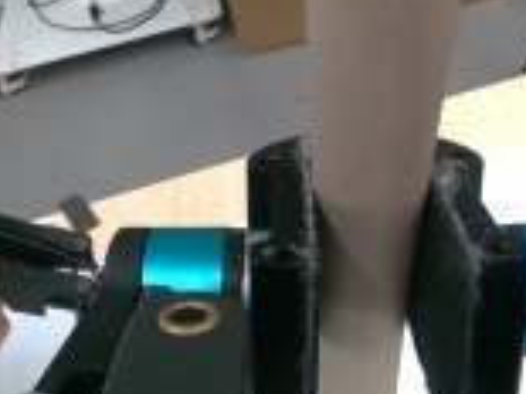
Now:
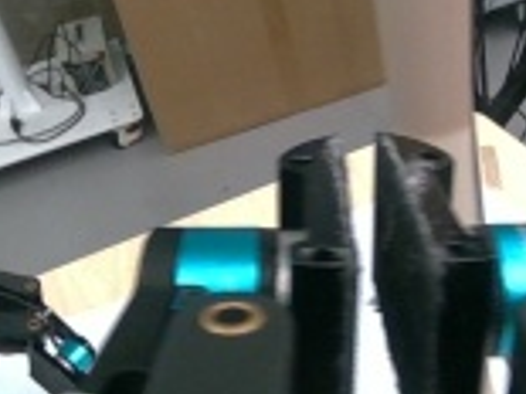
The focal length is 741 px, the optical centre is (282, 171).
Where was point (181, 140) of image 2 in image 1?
[258, 43]
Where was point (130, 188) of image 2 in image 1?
[204, 89]
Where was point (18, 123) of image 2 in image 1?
[97, 11]
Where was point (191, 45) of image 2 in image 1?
out of view
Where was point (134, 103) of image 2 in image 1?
out of view
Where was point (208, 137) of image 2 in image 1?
[287, 41]
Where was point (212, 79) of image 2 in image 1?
out of view
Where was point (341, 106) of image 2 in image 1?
hidden
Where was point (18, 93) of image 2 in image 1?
out of view
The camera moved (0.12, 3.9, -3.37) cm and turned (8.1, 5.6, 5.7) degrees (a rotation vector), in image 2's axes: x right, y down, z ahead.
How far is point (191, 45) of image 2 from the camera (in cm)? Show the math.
Same point in image 1: out of view, so can't triangulate
Depth ≈ 188.9 cm
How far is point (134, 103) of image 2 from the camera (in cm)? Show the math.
Same point in image 1: out of view, so can't triangulate
Depth ≈ 212.7 cm
